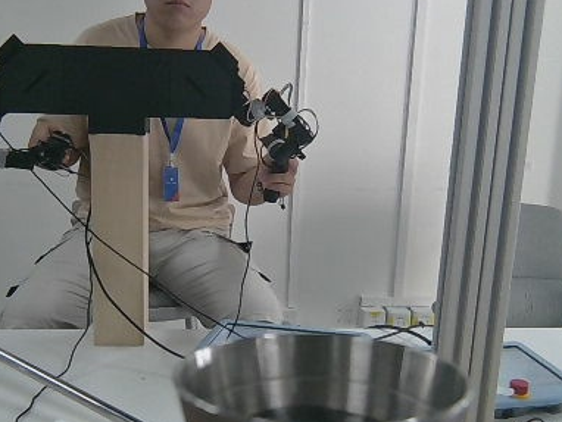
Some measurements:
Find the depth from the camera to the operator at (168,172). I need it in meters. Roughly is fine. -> From the viewpoint of this photo, the operator at (168,172) is 1.7 metres away.
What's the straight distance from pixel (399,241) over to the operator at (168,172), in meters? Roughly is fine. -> In the real scene, pixel (399,241) and the operator at (168,172) are separated by 1.3 metres, point to point.
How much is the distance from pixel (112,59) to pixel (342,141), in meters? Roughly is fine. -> Taking depth into account, pixel (112,59) and pixel (342,141) are 1.5 metres apart.
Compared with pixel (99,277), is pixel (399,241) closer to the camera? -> no
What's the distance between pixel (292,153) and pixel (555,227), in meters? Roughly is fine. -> The vector from pixel (292,153) to pixel (555,227) has a length of 1.4 metres.
